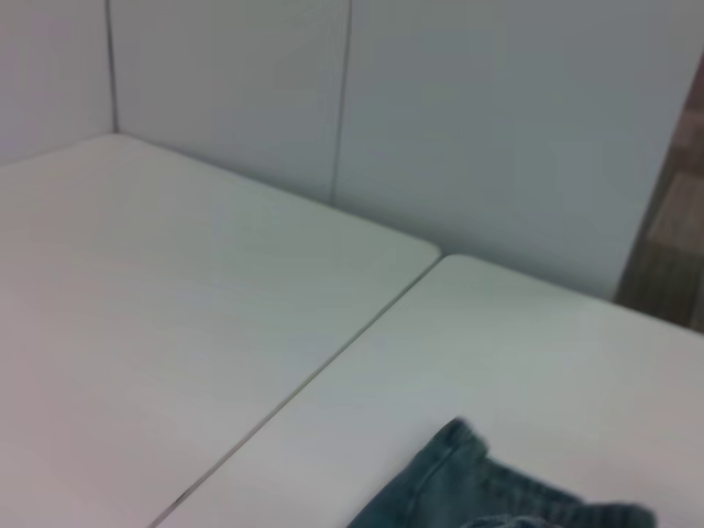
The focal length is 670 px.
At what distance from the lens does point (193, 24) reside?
94.5cm

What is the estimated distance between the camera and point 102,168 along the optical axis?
97.0 centimetres

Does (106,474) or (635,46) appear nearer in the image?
(106,474)

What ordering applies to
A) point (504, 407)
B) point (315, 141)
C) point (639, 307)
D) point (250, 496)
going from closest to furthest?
1. point (250, 496)
2. point (504, 407)
3. point (315, 141)
4. point (639, 307)

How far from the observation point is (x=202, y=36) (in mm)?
944

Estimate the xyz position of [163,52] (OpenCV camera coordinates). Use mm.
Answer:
(-266, -315, 990)

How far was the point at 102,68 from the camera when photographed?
1.029 metres

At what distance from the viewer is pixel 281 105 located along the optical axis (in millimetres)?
929

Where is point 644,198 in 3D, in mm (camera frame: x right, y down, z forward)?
(332, -76, 750)

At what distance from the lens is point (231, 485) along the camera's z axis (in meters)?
0.498

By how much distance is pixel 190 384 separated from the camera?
58.8 centimetres

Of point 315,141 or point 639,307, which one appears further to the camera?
point 639,307

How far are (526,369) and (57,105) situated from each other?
758 millimetres

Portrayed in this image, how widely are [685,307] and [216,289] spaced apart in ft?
6.618

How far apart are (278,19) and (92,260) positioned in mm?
390

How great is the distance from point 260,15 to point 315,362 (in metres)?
0.500

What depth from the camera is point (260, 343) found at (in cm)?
64.7

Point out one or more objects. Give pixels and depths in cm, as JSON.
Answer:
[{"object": "shorts", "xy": [484, 488], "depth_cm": 50.9}]
